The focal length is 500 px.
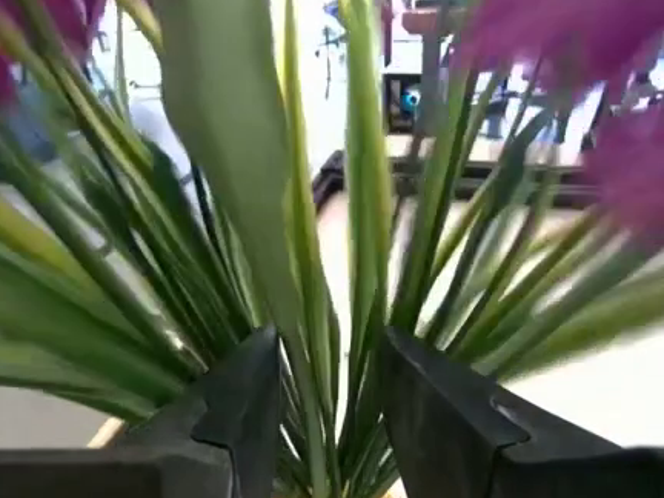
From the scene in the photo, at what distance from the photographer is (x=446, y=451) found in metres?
0.072

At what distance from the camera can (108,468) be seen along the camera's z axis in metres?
0.034

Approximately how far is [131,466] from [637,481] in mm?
38

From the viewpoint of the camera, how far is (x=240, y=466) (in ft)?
0.201

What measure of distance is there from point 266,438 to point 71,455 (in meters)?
0.052

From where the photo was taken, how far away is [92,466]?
34 mm

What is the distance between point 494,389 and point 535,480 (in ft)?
0.081

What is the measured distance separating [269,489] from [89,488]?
2.37 inches

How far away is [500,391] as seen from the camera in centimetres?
7.6

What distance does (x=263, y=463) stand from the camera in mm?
79

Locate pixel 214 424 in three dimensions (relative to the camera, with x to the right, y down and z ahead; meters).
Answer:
(-0.015, 0.023, 0.063)

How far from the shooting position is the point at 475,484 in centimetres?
6.4

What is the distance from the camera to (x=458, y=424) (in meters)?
0.068

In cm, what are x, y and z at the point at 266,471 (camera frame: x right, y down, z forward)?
(-1.1, 3.8, 8.3)

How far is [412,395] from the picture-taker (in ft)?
0.276

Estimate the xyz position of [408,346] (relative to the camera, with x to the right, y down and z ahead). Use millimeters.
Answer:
(14, 18, 95)

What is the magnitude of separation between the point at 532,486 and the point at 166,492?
1.47 inches
